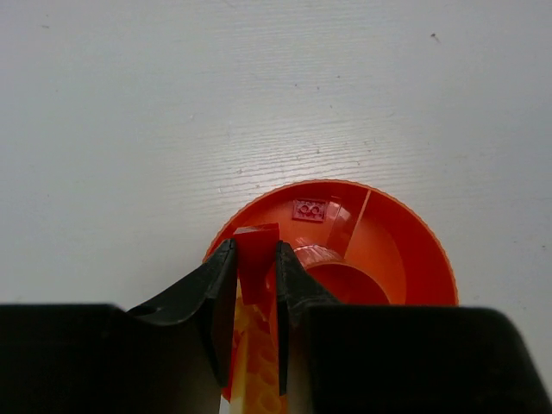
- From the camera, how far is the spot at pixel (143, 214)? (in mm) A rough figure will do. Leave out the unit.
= 287
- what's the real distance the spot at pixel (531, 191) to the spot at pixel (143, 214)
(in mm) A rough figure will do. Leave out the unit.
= 329
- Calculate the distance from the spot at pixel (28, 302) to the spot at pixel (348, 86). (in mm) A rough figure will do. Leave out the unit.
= 330
